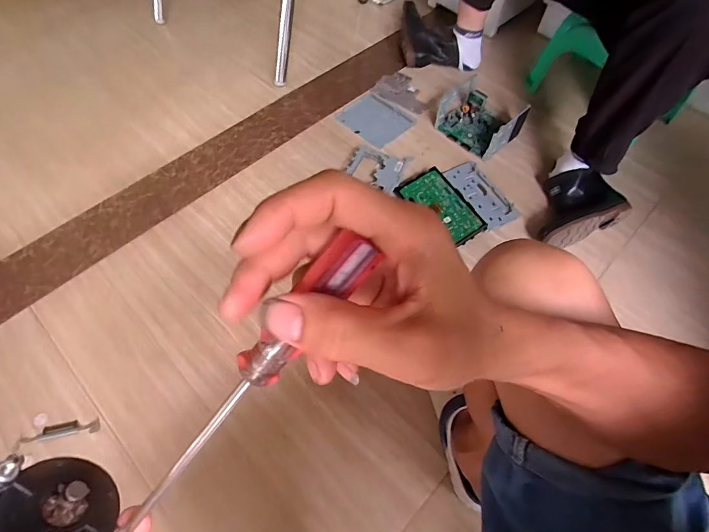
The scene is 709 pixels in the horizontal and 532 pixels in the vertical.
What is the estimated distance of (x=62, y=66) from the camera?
1194mm

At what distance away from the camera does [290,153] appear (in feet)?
3.289

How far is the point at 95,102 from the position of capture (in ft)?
3.673

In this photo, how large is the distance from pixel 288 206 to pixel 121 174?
3.392ft

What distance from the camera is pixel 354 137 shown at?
1.019m

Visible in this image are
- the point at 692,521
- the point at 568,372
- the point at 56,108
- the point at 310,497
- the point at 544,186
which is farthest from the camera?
the point at 56,108

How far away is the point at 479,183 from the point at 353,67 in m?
0.557

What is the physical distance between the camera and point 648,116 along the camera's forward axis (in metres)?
0.734

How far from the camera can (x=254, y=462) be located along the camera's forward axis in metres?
0.665

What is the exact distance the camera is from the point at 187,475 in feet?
2.126

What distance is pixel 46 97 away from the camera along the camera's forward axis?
1119mm

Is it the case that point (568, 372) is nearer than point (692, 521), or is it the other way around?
point (568, 372)

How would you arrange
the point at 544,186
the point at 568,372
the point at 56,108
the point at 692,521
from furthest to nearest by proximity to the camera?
the point at 56,108 > the point at 544,186 > the point at 692,521 > the point at 568,372

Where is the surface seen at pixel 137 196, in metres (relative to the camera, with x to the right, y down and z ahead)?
(-0.528, -0.169, 0.960)

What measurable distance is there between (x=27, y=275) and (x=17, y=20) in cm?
104.5

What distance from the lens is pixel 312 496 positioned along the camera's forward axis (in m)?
0.645

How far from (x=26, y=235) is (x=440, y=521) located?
103.5 cm

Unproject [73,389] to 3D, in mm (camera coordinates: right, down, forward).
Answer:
(-513, 226, 720)

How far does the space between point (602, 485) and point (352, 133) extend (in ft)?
2.981

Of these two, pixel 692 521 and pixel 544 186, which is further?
pixel 544 186

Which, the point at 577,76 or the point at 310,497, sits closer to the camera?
the point at 310,497

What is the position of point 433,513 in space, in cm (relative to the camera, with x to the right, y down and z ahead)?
(13.0, 40.5, 64.7)

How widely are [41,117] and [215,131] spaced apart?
0.484m
